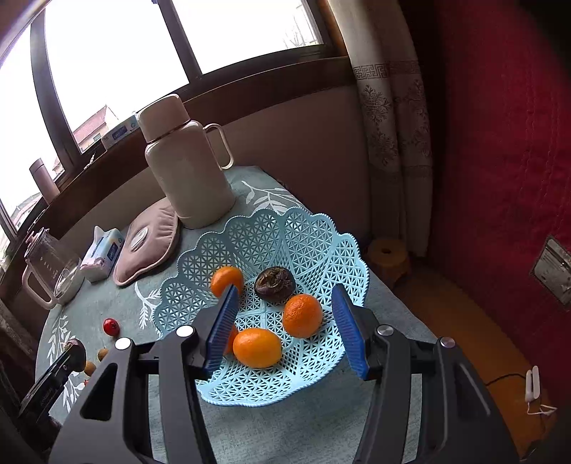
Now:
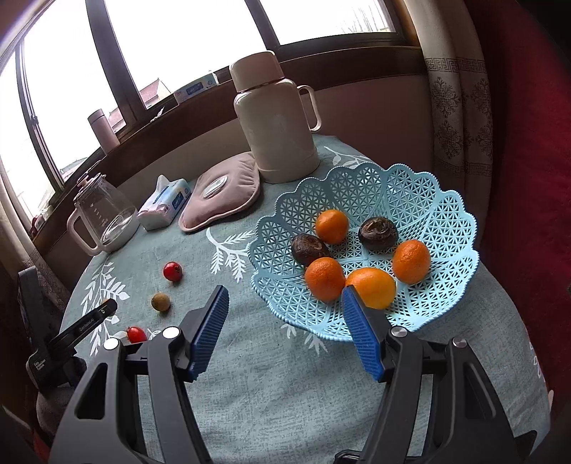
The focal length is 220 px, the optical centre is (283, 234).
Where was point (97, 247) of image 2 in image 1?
[51, 300]
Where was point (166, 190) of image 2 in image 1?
[102, 241]
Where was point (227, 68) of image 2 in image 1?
[152, 104]
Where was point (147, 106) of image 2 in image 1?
[83, 149]
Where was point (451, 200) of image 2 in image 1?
[347, 244]
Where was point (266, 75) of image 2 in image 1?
[171, 122]
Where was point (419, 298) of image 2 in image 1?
[310, 353]
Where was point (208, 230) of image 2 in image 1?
[136, 284]
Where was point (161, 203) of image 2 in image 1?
[97, 257]
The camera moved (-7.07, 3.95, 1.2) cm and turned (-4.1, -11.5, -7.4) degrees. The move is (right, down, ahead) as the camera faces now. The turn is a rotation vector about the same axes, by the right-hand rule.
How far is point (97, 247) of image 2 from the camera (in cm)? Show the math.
Match in image 1: (51, 300)
Lens distortion: too large to triangulate
Depth by eye ≈ 42.9 cm
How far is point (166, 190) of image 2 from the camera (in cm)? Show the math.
Match in image 1: (102, 241)
Lens distortion: too large to triangulate
Depth by eye ≈ 46.3 cm
